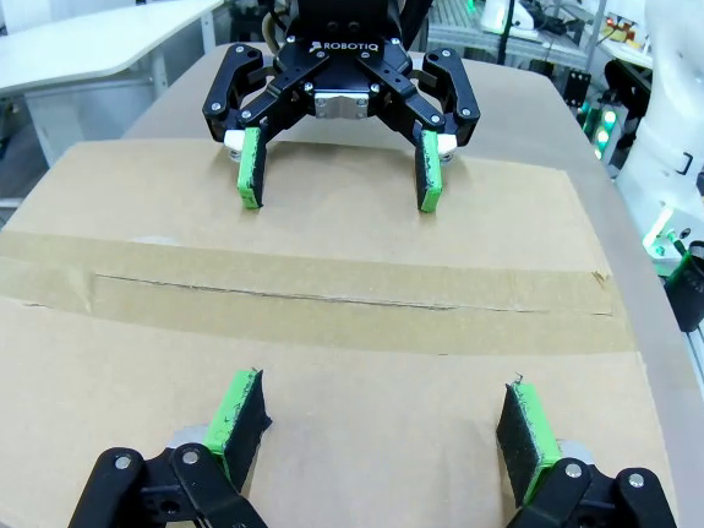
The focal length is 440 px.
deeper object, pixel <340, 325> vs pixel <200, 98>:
Pixel <200, 98>.
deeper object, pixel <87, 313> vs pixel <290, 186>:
Pixel <290, 186>.
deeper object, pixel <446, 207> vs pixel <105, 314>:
Pixel <446, 207>.
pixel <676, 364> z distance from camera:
283 millimeters.
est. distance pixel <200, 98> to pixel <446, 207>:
462 millimeters.
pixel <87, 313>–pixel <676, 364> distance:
399 millimeters.
